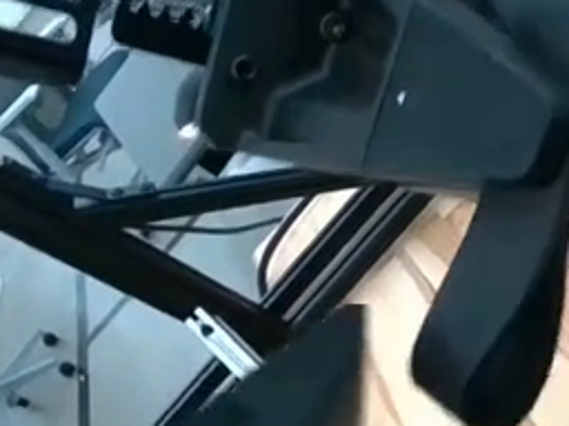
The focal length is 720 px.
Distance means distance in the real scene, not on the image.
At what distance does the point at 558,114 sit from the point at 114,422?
3025mm

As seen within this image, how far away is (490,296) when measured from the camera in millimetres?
112

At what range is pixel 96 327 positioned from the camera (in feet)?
11.629

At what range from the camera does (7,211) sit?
556mm

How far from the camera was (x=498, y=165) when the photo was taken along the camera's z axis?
0.098 metres

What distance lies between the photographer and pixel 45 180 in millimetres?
562

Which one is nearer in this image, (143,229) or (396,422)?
(396,422)

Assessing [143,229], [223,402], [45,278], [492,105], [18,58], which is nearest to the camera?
[223,402]

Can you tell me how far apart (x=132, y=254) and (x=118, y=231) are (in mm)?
21

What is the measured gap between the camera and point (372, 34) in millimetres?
122

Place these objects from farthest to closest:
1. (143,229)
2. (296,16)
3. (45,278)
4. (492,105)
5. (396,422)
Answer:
(45,278), (143,229), (396,422), (296,16), (492,105)

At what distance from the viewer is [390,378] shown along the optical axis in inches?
22.38

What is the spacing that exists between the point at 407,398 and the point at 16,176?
1.072 feet

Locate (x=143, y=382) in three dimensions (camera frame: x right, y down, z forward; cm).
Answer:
(-52.1, 65.0, 289.7)

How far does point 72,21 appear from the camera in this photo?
163 mm

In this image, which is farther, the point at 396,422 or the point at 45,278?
the point at 45,278

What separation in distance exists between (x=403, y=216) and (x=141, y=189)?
22.6cm

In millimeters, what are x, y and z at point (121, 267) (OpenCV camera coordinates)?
(-125, 43, 601)

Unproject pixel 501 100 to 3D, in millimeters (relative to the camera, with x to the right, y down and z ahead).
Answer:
(30, -15, 96)

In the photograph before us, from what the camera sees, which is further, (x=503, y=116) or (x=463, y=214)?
(x=463, y=214)

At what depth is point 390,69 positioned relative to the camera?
0.114m

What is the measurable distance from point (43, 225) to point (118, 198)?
2.19 inches

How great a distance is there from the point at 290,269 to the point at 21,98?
8.761ft
